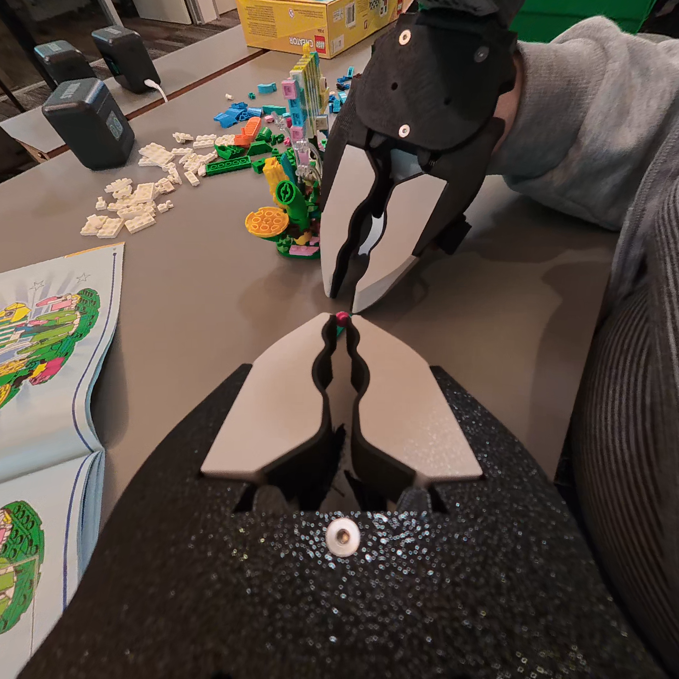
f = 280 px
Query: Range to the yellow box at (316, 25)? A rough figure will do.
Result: approximately 18in
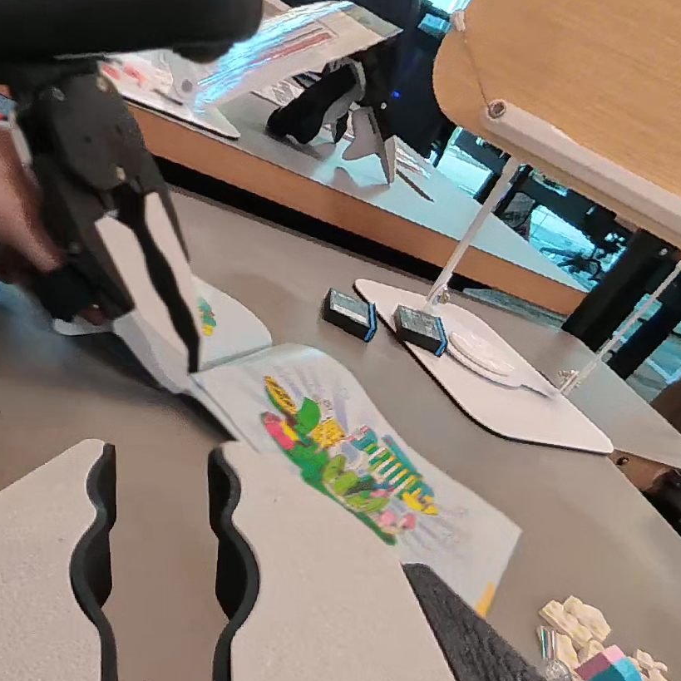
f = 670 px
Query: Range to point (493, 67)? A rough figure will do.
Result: approximately 24in
